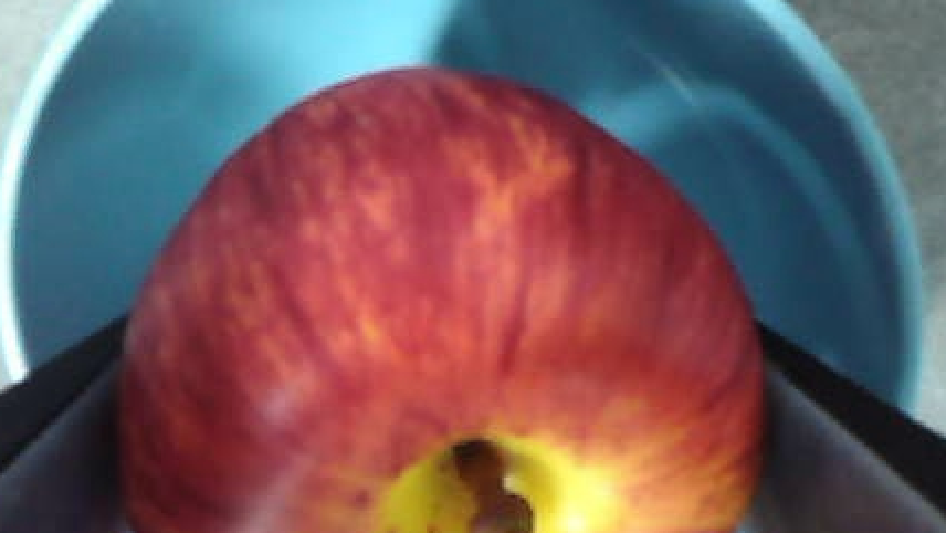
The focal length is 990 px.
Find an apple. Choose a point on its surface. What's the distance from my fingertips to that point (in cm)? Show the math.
Where the fingertips would meet: at (443, 330), depth: about 13.4 cm
Apple: at (443, 346), depth: about 8.7 cm
Forward = object depth - fingertip depth = 8.7 - 13.4 = -4.7 cm
Right of the fingertips: about 0.0 cm
Down from the fingertips: about -0.8 cm
Straight-line distance = sqrt(forward^2 + right^2 + down^2) = sqrt((-4.7)^2 + 0.0^2 + (-0.8)^2) = 4.8 cm
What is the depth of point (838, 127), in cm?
12.0
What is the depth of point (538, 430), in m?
0.09
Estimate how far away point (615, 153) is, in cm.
10.0
